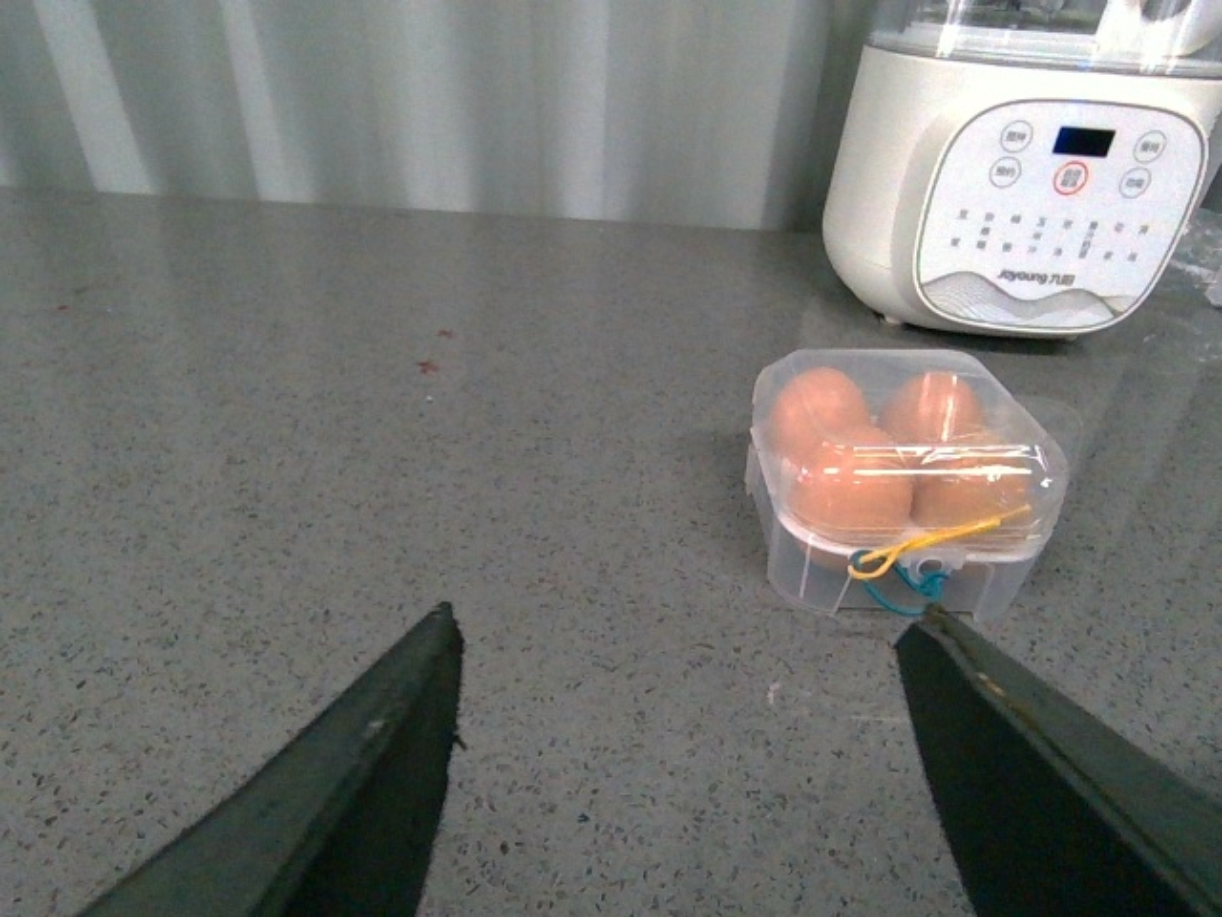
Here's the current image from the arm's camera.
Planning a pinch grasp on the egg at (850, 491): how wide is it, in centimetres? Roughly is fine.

4 cm

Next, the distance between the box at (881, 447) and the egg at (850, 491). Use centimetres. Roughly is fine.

2 cm

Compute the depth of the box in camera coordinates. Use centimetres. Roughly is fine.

26 cm

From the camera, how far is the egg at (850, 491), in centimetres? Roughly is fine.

26 cm

